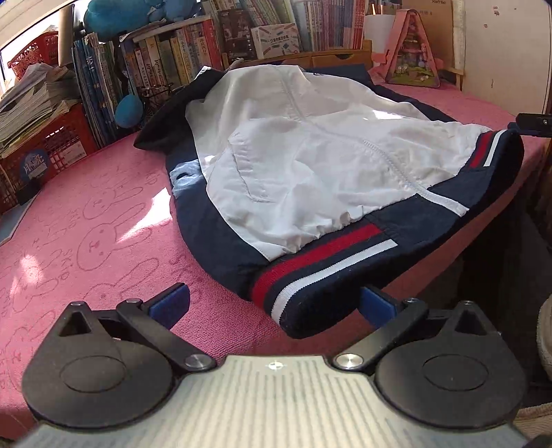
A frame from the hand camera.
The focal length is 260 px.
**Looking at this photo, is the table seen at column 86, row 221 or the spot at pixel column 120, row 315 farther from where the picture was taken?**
the table seen at column 86, row 221

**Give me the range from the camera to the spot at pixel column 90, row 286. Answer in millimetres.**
about 195 millimetres

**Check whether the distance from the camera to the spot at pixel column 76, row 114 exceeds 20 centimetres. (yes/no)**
yes

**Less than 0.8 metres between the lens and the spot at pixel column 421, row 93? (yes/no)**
yes

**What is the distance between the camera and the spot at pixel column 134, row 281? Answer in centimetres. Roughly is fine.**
about 20 centimetres

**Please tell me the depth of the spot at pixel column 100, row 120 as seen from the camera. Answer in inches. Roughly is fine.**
about 19 inches

